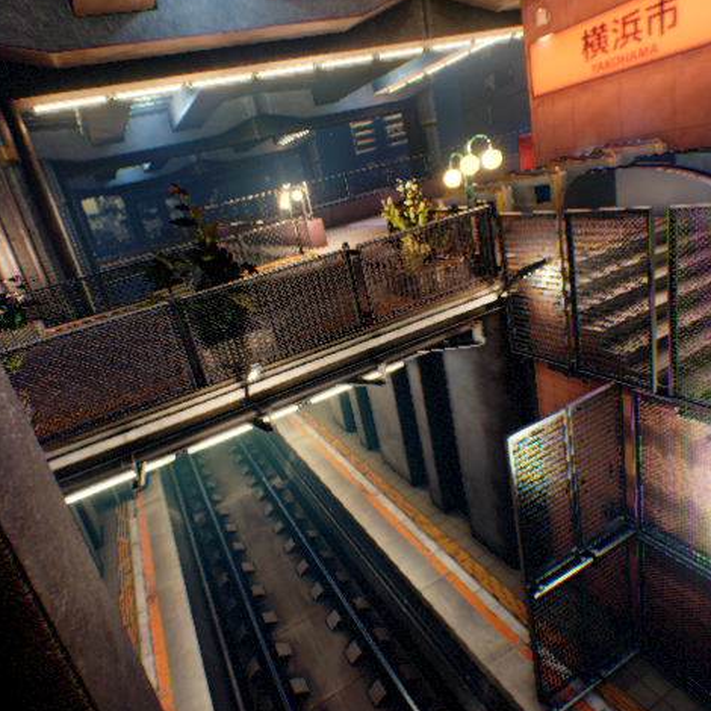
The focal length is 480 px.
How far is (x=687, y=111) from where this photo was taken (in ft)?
42.0

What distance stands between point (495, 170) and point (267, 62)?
1459cm

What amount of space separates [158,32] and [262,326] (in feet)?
37.2

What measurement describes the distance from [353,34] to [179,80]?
645 centimetres

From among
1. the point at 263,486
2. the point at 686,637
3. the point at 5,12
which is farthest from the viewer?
the point at 263,486

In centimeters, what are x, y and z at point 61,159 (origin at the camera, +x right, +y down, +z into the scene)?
(-1937, -1285, 3009)

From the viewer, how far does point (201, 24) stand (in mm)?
13373

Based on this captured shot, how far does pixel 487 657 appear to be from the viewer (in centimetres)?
890

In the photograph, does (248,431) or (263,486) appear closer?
(263,486)

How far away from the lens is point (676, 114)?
1303 centimetres

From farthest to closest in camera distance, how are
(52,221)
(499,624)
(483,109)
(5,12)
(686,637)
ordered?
(483,109) > (52,221) > (5,12) > (499,624) > (686,637)

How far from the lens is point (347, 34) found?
1678 cm

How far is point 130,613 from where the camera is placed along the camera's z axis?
11.3 meters

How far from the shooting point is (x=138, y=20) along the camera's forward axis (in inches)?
497

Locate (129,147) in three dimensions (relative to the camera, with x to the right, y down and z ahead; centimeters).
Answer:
(-1561, -1428, 3177)

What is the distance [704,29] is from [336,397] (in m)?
13.7

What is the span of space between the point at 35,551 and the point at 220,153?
208 ft

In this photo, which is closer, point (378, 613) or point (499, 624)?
point (499, 624)

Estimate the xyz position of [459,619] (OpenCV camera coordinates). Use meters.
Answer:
(1.95, 5.08, 9.68)

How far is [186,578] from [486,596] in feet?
25.2

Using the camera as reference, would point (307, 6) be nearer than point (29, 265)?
No

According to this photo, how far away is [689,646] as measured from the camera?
7913mm

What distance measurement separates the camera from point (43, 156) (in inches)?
1166
